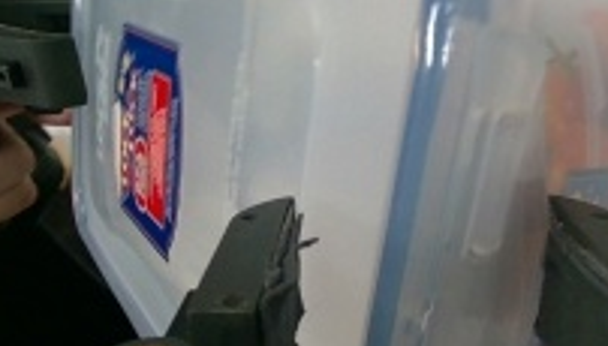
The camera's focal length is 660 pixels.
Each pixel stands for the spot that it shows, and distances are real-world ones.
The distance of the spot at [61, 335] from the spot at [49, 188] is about 0.19 m.
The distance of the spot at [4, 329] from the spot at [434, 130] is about 0.45 m.
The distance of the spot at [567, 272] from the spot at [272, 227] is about 0.04 m.
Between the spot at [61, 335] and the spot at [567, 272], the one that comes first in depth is the spot at [567, 272].
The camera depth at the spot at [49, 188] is 0.34 m.
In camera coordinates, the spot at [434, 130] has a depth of 0.08 m.
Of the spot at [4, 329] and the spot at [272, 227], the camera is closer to the spot at [272, 227].
